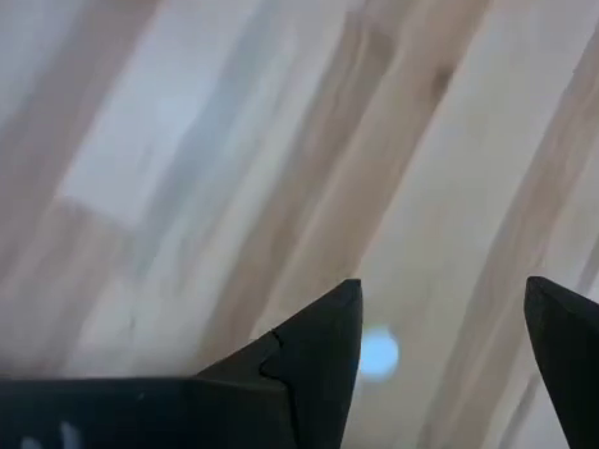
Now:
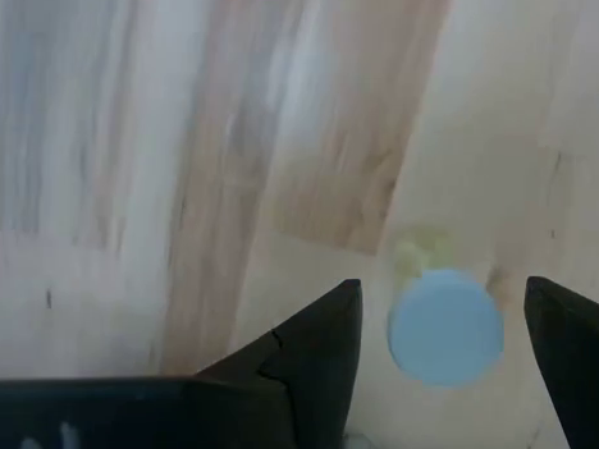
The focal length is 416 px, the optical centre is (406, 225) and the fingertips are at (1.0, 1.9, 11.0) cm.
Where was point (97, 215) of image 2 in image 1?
[184, 273]
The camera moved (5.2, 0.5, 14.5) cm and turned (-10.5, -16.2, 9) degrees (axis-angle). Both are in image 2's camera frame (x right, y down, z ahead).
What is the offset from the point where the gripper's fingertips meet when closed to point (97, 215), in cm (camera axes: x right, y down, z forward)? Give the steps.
In image 1: (184, 273)
Lens distortion: small
Without the rotation = (184, 273) rotated by (10.5, 16.2, -9) degrees = (323, 217)
Disparity in x = 323 - 97 = 226 px
Pixels from centre = 323 - 406 = -83 px
Depth = (focal length · move right - pixels from centre · move ahead) / disparity = (416 · 5.2 - (-83) · 14.5) / 226 = (2163.2 - (-1203.5)) / 226 = 3366.7 / 226 = 14.9 cm
Right of the camera = (x - centre x) · depth / focal length = (97 - 406) · 14.9 / 416 = -11.1 cm
Down from the camera = (y - centre y) · depth / focal length = (215 - 225) · 14.9 / 416 = -0.4 cm
Offset = (right, down, depth) - fingertips = (-11.1, -0.4, 14.9) - (1.0, 1.9, 11.0) = (-12.1, -2.3, 3.9) cm
Is that point where the fingertips would close? no
